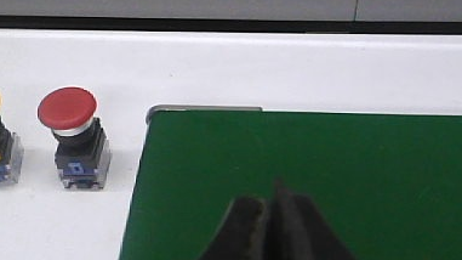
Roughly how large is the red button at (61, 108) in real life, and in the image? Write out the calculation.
Real span ≈ 3.8 cm
Opposite edges: (38, 108), (95, 108)
Span in pixels = 95 - 38 = 57 px
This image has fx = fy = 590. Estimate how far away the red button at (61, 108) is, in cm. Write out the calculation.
Depth = focal length * real span / span in pixels = 590 * 3.8 / 57 = 39.3 cm
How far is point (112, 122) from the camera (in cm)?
49.5
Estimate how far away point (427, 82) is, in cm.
52.8
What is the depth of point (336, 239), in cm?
9.8
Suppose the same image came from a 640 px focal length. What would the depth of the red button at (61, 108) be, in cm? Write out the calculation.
Depth = focal length * real span / span in pixels = 640 * 3.8 / 57 = 42.7 cm
